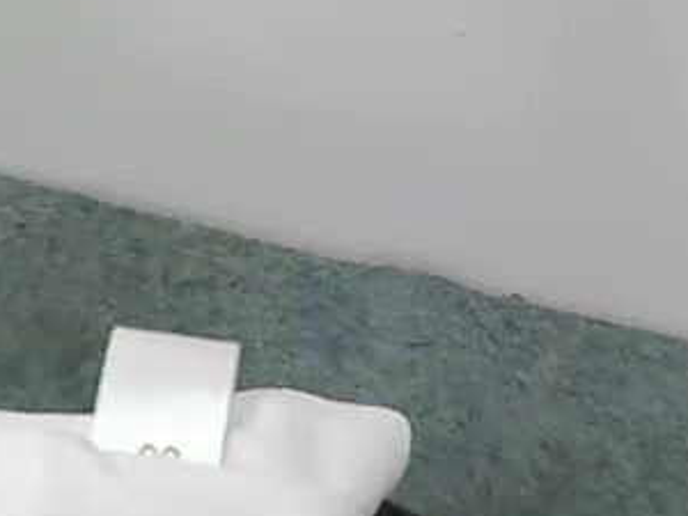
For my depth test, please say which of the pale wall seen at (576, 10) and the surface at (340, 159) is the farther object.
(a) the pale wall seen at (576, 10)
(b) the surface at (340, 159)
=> b
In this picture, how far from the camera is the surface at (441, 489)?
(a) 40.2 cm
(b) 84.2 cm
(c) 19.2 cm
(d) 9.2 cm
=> a
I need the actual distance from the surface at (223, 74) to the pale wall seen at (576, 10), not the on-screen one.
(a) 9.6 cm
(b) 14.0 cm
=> b
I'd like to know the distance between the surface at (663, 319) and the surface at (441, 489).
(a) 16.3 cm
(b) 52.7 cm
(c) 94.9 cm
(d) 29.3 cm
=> a
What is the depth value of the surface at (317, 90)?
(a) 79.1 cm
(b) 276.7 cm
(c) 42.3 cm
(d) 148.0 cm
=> c
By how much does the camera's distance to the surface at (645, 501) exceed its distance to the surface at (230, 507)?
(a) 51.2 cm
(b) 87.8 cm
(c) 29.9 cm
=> c
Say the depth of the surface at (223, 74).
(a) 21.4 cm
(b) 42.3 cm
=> b
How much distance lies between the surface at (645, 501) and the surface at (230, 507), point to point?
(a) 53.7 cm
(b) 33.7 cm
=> b
